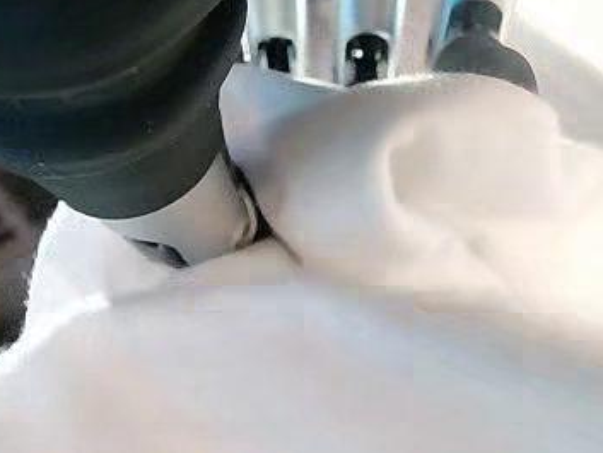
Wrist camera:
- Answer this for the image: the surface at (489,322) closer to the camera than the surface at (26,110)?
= No
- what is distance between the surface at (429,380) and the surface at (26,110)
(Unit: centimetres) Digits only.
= 6.5
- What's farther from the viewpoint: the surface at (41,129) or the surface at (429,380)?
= surface at (429,380)
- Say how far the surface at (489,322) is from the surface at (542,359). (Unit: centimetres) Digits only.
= 0.9
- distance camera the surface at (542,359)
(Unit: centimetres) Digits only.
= 8.4
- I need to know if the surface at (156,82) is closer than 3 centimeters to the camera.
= No
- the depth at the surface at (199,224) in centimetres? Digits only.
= 8.0
